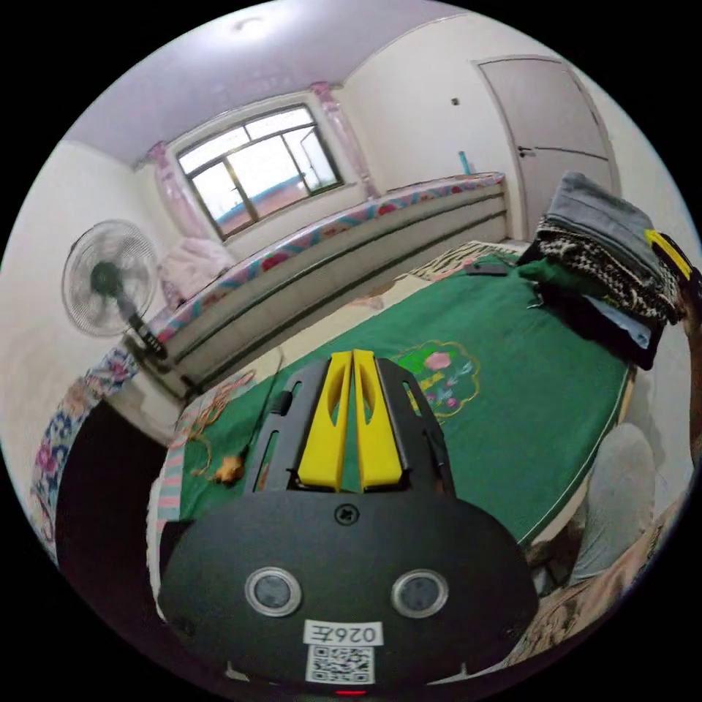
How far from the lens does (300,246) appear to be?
1.287 metres

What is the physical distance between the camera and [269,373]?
94.8cm

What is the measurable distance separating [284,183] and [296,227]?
1010mm

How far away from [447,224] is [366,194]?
2.447m

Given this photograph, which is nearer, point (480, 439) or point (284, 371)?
point (480, 439)

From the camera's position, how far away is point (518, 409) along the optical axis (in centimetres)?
42.4

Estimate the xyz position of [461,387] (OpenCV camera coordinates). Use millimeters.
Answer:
(310, 87, 538)

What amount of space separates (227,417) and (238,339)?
0.813 meters

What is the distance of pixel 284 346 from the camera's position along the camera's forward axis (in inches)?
42.01

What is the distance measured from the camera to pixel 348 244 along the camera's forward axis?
4.692 feet

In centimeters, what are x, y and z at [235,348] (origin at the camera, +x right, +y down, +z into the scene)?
(-91.9, -7.0, 144.9)

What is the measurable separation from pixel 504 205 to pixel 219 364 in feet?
12.646

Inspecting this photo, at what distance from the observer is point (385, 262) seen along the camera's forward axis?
1.645m

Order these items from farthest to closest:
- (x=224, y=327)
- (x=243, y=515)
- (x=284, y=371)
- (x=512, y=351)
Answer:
(x=224, y=327), (x=284, y=371), (x=512, y=351), (x=243, y=515)

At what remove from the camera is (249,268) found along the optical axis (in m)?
1.201

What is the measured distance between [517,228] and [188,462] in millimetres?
3967

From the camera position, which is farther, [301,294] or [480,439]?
[301,294]

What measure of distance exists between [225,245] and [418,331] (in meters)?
3.591

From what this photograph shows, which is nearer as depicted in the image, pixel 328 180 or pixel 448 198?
pixel 448 198

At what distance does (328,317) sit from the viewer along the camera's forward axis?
111.1 centimetres

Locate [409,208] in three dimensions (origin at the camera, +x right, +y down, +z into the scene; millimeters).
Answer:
(481, -1278, 1469)

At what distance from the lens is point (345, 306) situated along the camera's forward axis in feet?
3.722

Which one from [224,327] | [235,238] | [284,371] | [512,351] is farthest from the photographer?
[235,238]
